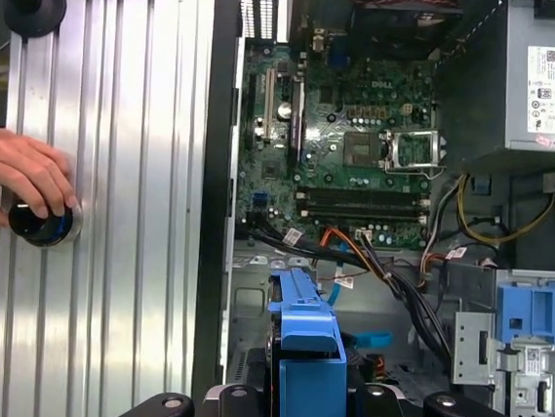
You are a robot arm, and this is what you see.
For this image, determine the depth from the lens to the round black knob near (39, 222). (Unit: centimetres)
Approximately 43.1 cm.
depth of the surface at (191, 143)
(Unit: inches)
The surface at (191, 143) sits about 19.5 in away.
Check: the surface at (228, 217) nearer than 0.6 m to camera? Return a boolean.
true
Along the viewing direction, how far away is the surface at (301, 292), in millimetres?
Its depth is about 165 mm.
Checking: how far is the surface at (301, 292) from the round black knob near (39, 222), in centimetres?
38.5 cm or so.
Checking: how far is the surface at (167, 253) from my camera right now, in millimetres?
Around 483 mm.
